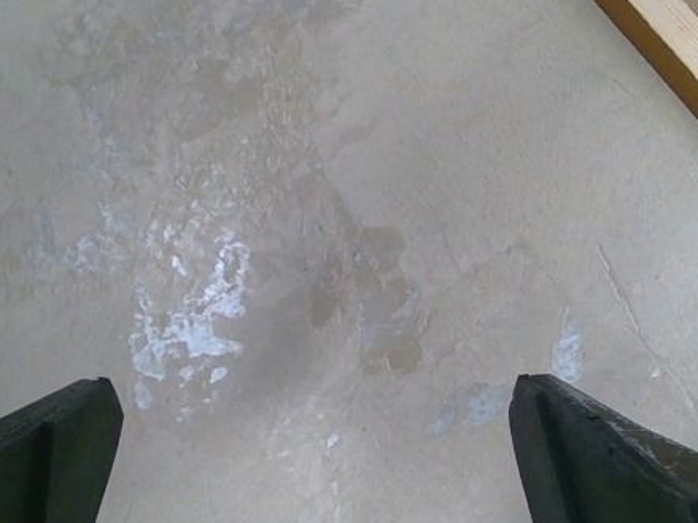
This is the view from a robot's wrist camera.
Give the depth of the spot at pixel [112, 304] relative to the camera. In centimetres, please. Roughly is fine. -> about 28 cm
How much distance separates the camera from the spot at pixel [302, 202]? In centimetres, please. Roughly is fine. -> about 27 cm
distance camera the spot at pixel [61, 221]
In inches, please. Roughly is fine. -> about 11 in
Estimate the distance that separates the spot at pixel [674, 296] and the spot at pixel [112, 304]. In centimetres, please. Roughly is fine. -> about 22 cm
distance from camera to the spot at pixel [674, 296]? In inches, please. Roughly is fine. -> about 10 in
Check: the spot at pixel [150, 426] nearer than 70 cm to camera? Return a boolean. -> true
